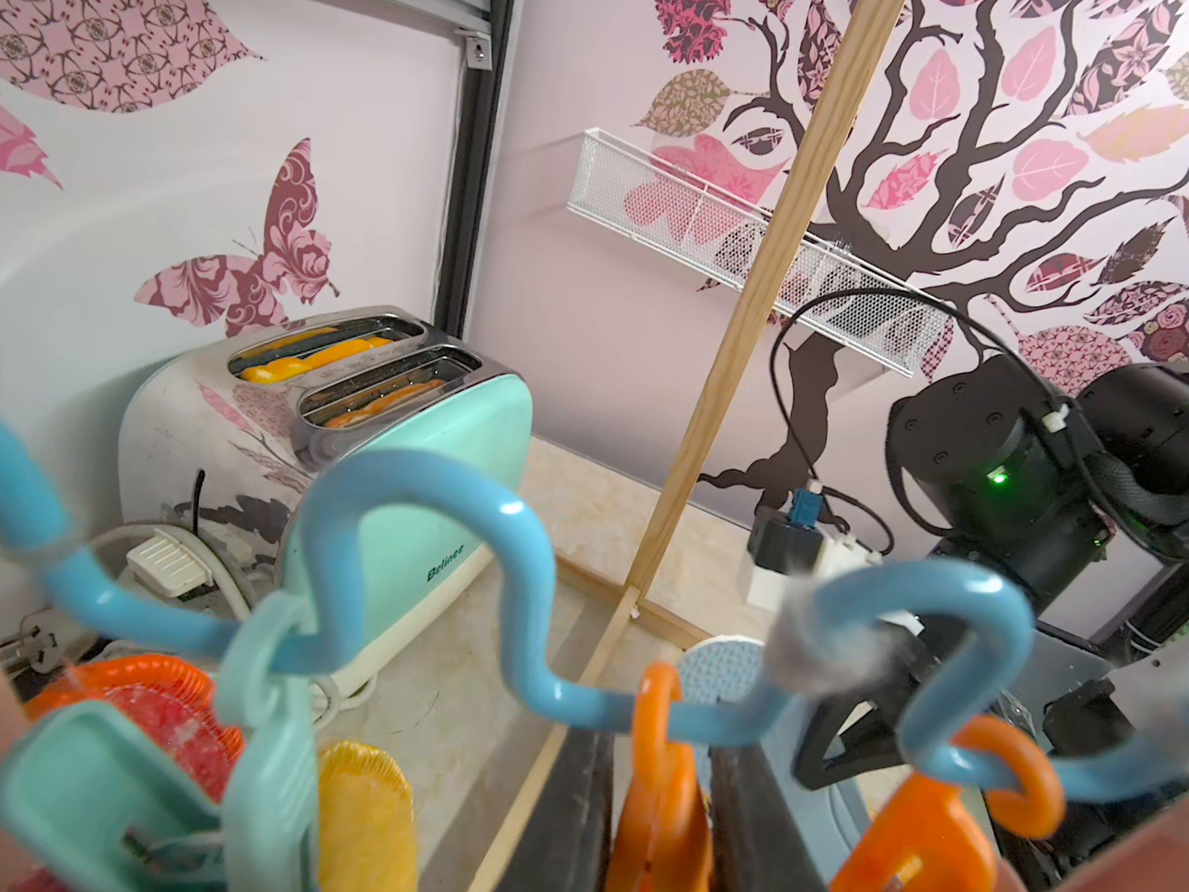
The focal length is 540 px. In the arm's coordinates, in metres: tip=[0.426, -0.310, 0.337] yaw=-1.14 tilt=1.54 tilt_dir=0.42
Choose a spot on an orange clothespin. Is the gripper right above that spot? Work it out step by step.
Orange clothespin: at (658, 869)
Where the gripper would land: (651, 737)
Gap right in the picture ≈ -0.001 m
Gap up in the picture ≈ -0.021 m
Picture right, in the arm's axes = (cos(yaw), sin(yaw)) = (cos(-1.14), sin(-1.14)) = (0.418, -0.909)
Picture up, in the arm's axes = (-sin(yaw), cos(yaw)) = (0.909, 0.418)
Move = gap right × picture right + gap up × picture up = -0.001 × (0.418, -0.909) + (-0.021) × (0.909, 0.418) = (-0.020, -0.008) m
Goal = tip + move = (0.426, -0.310) + (-0.020, -0.008) = (0.406, -0.318) m
Length of the move = √((-0.020)² + (-0.008)²) = 0.022 m
Lined up (within 0.02 m)? 0.022 ≥ 0.02, so no
